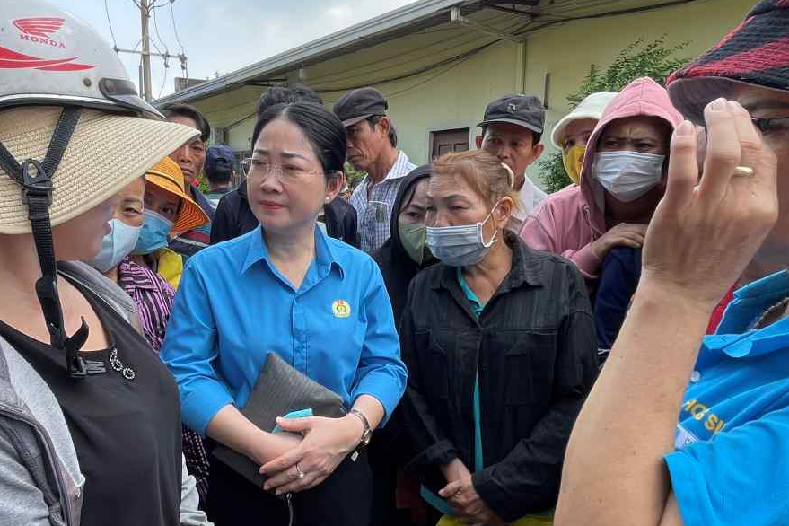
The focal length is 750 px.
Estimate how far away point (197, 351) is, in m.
1.197
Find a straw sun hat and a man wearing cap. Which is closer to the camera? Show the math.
Straw sun hat: at (25, 136), depth ≈ 68.6 cm
Man wearing cap: at (372, 162), depth ≈ 235.4 cm
Depths: 68.6 < 235.4
Closer to the camera: straw sun hat
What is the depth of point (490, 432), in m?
1.271
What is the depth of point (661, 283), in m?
0.589
